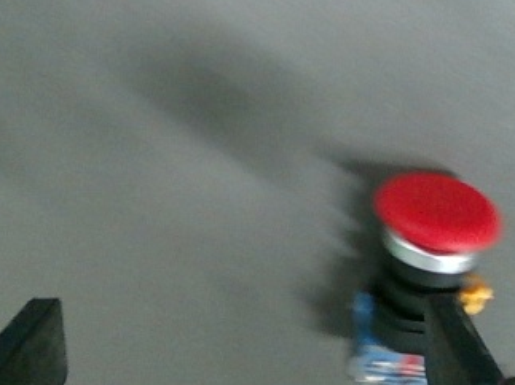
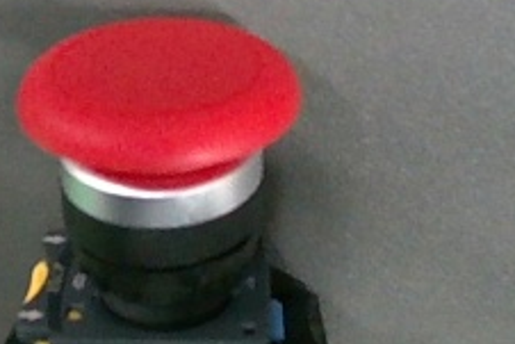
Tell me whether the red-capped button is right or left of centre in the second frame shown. Left
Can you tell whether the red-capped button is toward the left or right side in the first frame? Right
